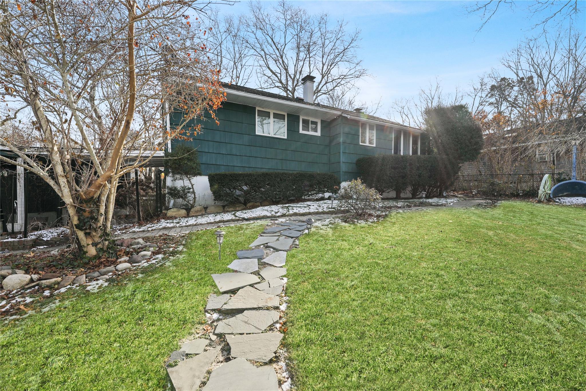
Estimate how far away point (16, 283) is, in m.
3.336
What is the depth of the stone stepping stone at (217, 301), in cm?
287.7
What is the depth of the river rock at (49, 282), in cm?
336.5
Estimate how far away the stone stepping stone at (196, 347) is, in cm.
214.1
